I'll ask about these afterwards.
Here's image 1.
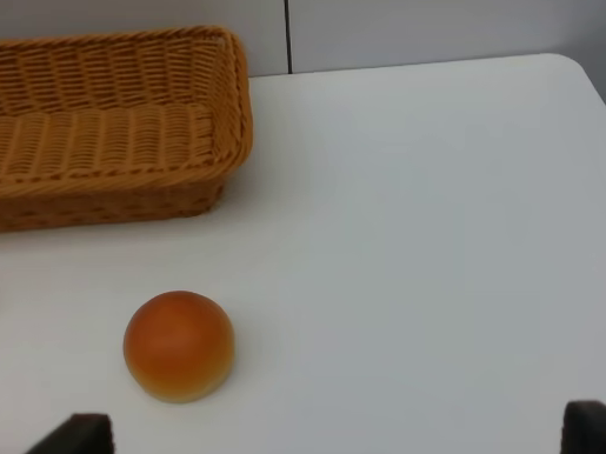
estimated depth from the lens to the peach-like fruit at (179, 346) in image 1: 41.1 cm
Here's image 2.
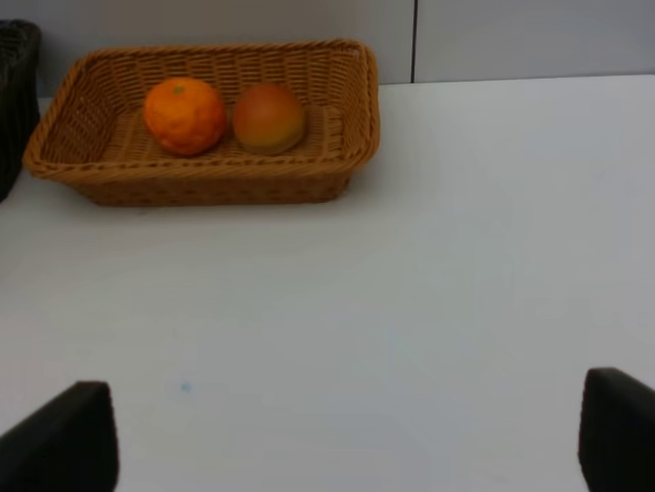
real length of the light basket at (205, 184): 30.1 cm
